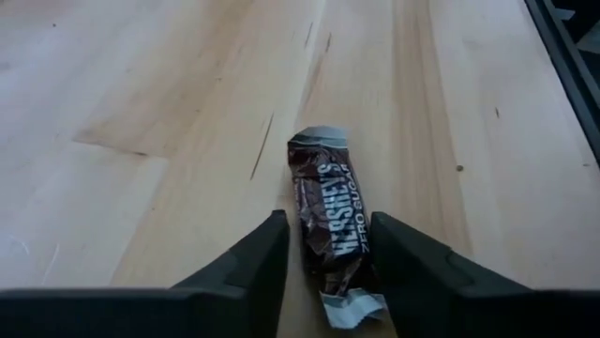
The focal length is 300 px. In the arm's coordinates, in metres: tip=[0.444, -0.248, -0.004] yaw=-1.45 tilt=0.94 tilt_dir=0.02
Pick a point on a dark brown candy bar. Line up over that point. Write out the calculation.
Dark brown candy bar: pixel (330, 211)
Spot straight below the gripper: (330, 224)
Gap right in the image: about -0.004 m
Gap up in the image: about -0.003 m
Image right, in the arm's axes = (cos(yaw), sin(yaw)) = (cos(-1.45), sin(-1.45)) = (0.121, -0.993)
Image up, in the arm's axes = (-sin(yaw), cos(yaw)) = (0.993, 0.121)
Move = gap right * image right + gap up * image up = -0.004 * (0.121, -0.993) + (-0.003) * (0.993, 0.121) = (-0.003, 0.004) m
Goal = tip + move = (0.444, -0.248) + (-0.003, 0.004) = (0.441, -0.244) m
Length of the move = sqrt((-0.003)^2 + 0.004^2) = 0.005 m
Already lined up (within 0.02 m)? 0.005 < 0.02, so yes
